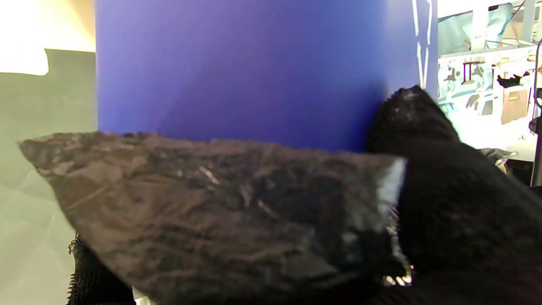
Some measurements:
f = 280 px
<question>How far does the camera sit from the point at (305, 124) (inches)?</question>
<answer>Depth: 3.1 inches.</answer>
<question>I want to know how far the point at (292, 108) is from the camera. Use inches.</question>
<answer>Its depth is about 3.1 inches.</answer>
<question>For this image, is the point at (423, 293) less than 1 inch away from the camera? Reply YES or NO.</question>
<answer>NO.</answer>
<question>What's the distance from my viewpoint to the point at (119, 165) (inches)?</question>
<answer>I'd estimate 2.9 inches.</answer>
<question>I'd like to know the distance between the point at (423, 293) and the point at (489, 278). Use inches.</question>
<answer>Approximately 0.5 inches.</answer>
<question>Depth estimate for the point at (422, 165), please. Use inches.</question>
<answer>2.7 inches.</answer>
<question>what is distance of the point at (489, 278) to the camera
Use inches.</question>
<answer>Roughly 2.2 inches.</answer>
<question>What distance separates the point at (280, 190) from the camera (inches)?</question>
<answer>Maybe 2.7 inches.</answer>
